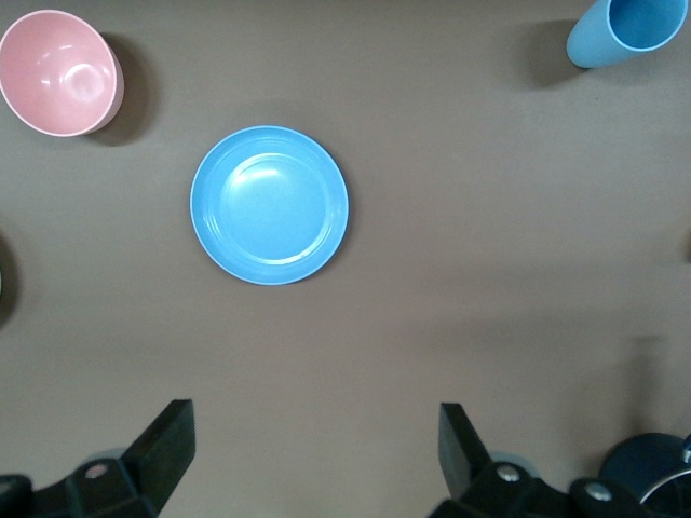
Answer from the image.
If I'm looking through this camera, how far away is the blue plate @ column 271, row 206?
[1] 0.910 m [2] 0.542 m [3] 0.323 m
2
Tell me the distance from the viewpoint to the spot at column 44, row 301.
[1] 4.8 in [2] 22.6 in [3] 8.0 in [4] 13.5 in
2
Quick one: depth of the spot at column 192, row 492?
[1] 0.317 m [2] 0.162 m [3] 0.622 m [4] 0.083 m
3
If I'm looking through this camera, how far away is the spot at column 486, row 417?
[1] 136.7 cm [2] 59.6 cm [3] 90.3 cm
2
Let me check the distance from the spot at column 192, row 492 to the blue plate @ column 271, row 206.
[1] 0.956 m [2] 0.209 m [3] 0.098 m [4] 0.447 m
4
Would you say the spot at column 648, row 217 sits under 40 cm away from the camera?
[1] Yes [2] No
2
